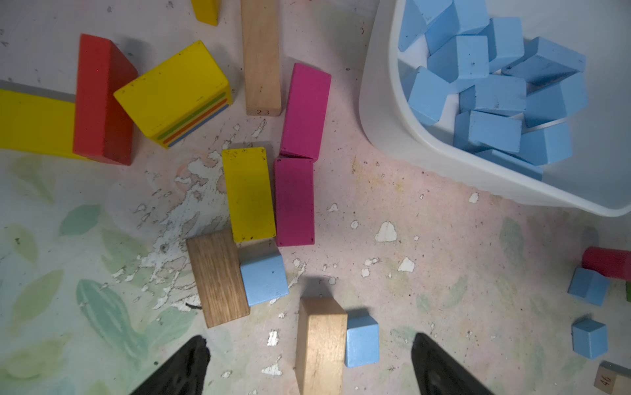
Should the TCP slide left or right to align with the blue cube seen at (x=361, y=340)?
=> Right
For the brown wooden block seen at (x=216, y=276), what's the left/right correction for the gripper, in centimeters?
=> Left 6 cm
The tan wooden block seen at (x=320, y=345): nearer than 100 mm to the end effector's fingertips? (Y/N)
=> Y
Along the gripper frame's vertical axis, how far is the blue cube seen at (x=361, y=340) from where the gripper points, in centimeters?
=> Down 8 cm
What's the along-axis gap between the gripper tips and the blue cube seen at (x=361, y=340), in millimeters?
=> 53 mm
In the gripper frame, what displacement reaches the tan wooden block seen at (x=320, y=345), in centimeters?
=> Right 1 cm; down 6 cm; forward 4 cm
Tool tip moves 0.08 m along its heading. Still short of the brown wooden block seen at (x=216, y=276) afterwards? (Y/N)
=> N
